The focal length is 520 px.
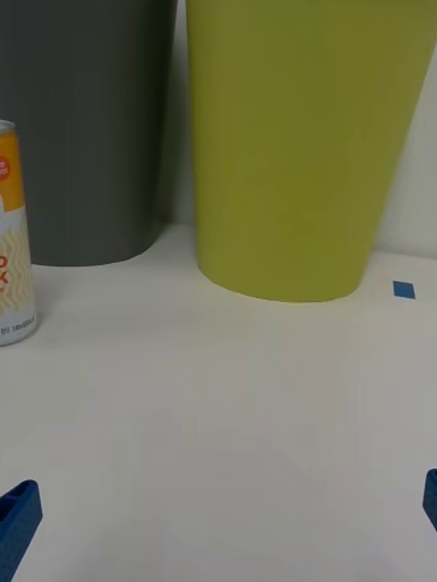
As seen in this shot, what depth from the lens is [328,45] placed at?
0.342m

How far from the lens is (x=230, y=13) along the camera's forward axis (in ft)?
1.164

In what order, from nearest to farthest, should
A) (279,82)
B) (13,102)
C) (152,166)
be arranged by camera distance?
(279,82), (13,102), (152,166)

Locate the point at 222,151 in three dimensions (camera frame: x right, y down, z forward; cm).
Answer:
(0.3, -10.5, 40.3)

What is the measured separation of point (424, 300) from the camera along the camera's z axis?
461mm

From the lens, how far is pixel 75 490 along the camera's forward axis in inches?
9.10

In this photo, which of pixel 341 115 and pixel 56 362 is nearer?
pixel 56 362

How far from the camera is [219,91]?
385mm

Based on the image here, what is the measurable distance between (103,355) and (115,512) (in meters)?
0.133

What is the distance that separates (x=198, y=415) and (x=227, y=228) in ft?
0.604

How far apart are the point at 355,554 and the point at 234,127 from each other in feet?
0.970

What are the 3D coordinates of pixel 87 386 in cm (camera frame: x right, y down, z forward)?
(-7.8, 5.7, 30.7)

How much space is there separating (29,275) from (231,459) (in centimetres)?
18.2

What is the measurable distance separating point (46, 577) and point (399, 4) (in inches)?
14.50

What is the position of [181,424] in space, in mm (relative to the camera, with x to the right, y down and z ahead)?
(-20, 73, 280)

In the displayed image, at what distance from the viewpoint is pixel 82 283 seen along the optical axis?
1.444 feet

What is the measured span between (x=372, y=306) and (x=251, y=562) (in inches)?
11.10

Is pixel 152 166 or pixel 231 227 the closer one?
pixel 231 227

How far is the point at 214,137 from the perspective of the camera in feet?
1.330

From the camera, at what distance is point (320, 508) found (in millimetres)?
230

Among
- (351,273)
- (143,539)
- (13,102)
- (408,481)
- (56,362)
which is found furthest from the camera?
(351,273)

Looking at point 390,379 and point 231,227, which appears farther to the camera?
point 231,227

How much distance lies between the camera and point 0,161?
298 mm
